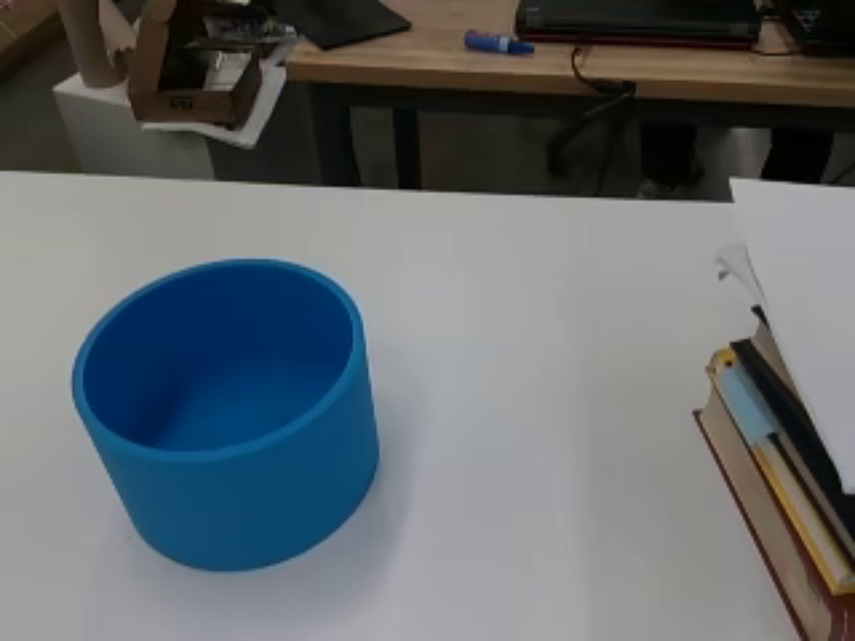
- Looking at the blue cup, how wide is it (mm)?
- 147 millimetres
- How far off is the paper at <797, 228> from whoever took this picture (mm)?
- 469 millimetres
